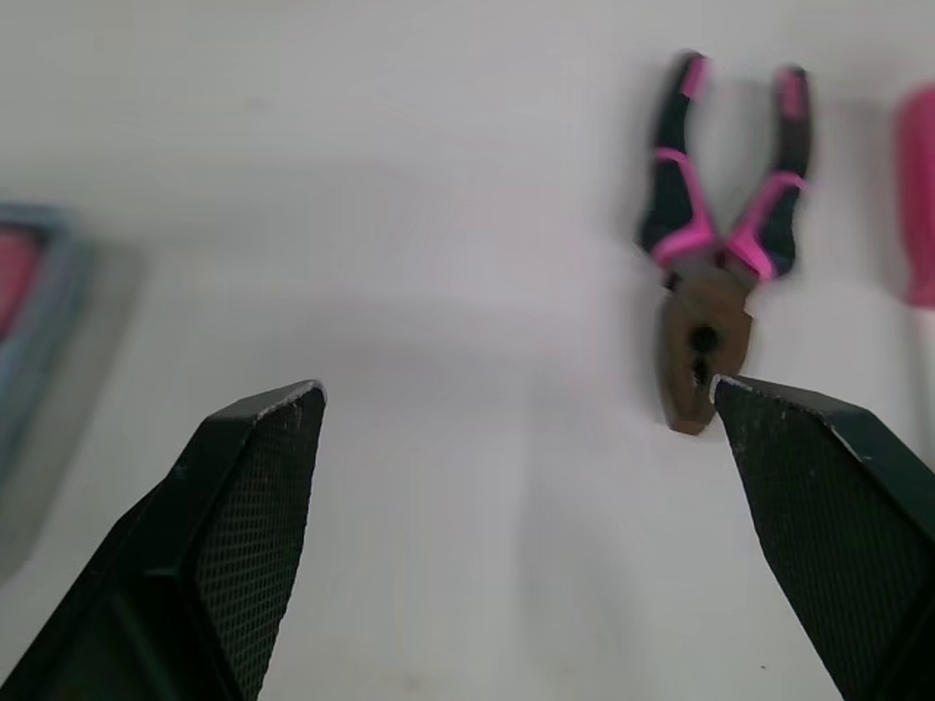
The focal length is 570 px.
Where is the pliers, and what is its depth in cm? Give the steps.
Pixel: (706, 324)
Edge pixels: (637, 235), (794, 258)
Size in the image = sqrt((794 - 637)^2 + (258 - 235)^2) = 159 px
Actual size: about 4.9 cm
Depth = focal length * actual size / size in the image = 570 * 4.9 / 159 = 17.6 cm
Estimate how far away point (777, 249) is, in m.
0.18
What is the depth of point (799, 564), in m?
0.08
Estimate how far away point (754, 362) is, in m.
0.17
